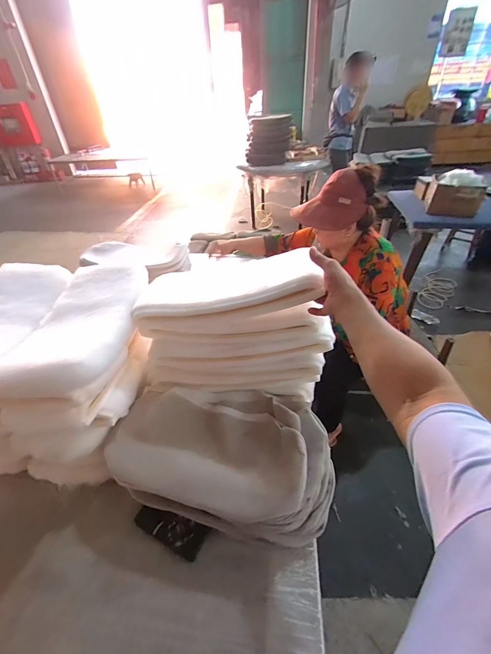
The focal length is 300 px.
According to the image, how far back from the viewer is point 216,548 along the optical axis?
2.091 feet

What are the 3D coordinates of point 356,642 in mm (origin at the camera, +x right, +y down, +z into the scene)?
(377, 1075, 1032)

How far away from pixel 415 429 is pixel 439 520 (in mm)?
98

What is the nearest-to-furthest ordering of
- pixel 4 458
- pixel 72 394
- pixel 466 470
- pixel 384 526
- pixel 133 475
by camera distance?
pixel 466 470 < pixel 72 394 < pixel 133 475 < pixel 4 458 < pixel 384 526

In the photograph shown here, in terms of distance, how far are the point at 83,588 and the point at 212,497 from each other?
289 millimetres

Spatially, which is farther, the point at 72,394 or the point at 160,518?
the point at 160,518

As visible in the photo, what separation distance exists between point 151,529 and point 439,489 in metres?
0.623

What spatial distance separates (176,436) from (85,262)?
100.3cm

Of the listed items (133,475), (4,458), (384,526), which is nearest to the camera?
(133,475)

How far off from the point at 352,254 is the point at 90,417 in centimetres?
99.7

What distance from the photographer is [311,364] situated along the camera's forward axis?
29.95 inches

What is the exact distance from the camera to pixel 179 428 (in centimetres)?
73.1

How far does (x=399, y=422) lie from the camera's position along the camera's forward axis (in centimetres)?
41.6

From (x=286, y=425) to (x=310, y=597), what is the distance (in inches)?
12.52

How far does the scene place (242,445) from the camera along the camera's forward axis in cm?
68.8

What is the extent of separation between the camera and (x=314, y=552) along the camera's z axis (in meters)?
0.650

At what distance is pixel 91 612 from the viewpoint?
0.554 meters

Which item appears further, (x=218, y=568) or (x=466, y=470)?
(x=218, y=568)

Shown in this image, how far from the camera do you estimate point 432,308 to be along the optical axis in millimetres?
2343

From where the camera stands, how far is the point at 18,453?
0.707 m

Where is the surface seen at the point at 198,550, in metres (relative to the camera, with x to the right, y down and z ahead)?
(-0.101, 0.478, 0.648)

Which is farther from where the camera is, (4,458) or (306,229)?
(306,229)

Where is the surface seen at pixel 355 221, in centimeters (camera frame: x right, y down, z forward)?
(39.1, -37.6, 107.9)
